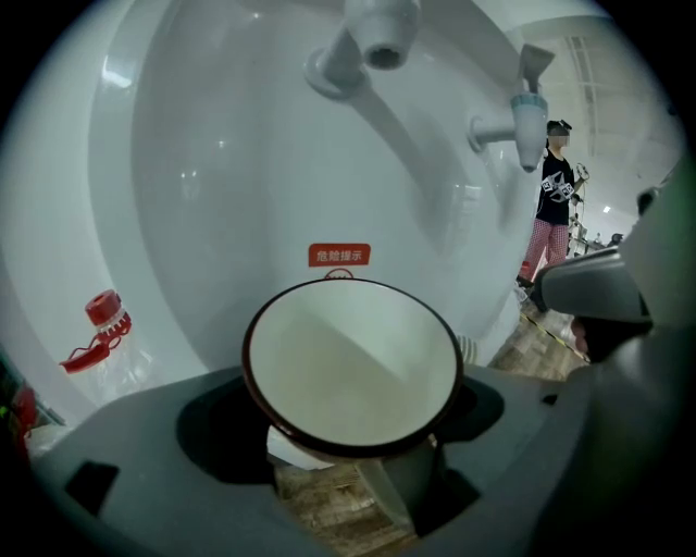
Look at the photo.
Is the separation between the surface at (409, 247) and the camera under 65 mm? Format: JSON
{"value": false}

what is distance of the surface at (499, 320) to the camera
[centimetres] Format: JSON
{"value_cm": 15.8}

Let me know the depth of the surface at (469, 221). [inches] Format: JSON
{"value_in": 4.1}

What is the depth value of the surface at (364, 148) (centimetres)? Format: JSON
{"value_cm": 6.2}

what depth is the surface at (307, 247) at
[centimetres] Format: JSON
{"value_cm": 7.7}

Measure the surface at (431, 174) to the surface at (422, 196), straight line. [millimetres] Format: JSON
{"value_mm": 14}

